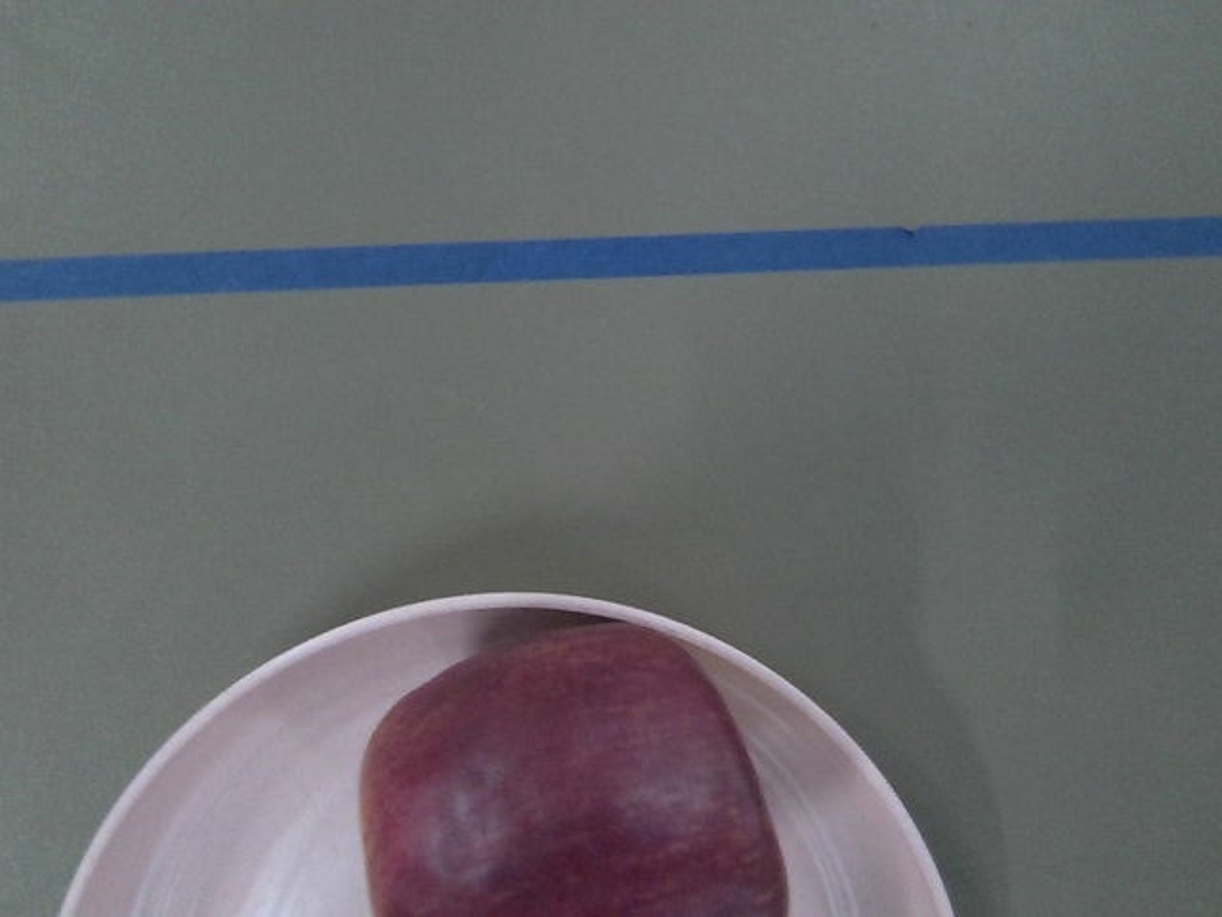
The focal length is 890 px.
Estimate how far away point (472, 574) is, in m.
0.220
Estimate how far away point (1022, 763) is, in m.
0.224
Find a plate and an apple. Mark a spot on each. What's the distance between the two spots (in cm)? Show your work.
Plate: at (235, 822), depth ≈ 20.5 cm
Apple: at (566, 774), depth ≈ 15.1 cm
Gap in the image plane ≈ 8.5 cm
Depth gap = 20.5 − 15.1 = 5.4 cm
Total distance = √(gap in the image plane² + depth gap²) = √(8.5² + 5.4²) = 10.1 cm
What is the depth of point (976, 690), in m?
0.224
